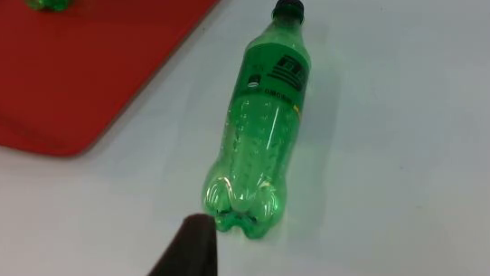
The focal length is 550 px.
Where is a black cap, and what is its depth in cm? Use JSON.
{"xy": [290, 7], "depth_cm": 52.9}
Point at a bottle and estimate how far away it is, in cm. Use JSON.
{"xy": [244, 189], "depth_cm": 40.0}
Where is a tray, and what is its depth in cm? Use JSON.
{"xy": [43, 80], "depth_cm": 53.4}
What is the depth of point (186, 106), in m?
0.511
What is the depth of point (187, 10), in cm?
59.1
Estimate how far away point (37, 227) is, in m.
0.438
